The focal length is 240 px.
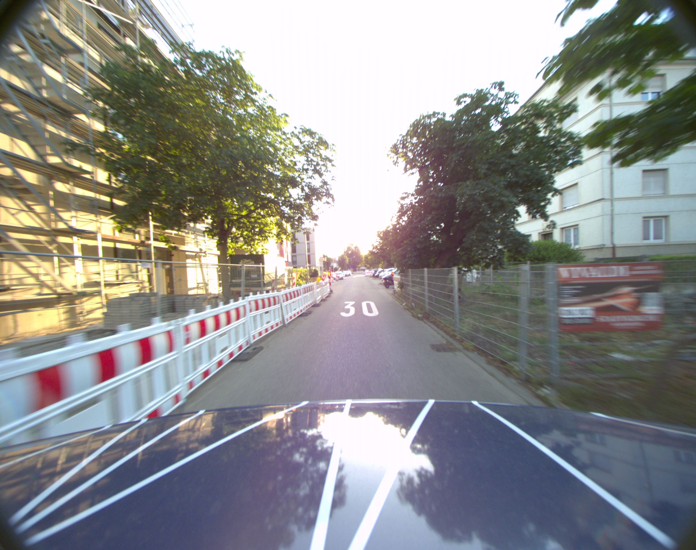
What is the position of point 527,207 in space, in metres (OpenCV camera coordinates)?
(5.34, -2.10, 7.32)

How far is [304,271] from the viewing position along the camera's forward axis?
39221 millimetres

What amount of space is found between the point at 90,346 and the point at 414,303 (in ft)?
33.2

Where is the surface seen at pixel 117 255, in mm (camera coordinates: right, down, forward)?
(-10439, -994, 10991)

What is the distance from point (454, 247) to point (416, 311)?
339 centimetres

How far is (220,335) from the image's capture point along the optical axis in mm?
4100

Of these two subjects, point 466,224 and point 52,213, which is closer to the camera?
point 466,224

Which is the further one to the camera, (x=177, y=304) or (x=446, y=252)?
(x=446, y=252)

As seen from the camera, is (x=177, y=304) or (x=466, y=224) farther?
(x=177, y=304)

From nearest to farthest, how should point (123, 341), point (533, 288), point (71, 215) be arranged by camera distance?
point (533, 288) → point (123, 341) → point (71, 215)

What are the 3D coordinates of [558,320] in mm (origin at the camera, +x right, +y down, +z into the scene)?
(2565, 520, 2995)

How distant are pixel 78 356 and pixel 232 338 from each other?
4277mm

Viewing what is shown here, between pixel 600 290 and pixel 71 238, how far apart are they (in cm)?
1341

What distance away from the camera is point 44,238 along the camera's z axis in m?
8.08

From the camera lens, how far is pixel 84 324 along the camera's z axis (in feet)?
27.5

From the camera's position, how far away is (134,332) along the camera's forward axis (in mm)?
6874

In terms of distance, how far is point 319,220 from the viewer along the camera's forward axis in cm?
1391

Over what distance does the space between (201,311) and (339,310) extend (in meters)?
5.19

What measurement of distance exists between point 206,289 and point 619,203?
2807cm

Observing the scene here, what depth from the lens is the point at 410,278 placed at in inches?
408

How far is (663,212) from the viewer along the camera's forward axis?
1571 cm

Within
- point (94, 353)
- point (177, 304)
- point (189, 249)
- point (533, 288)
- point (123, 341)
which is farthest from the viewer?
point (189, 249)

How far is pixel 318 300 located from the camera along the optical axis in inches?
474
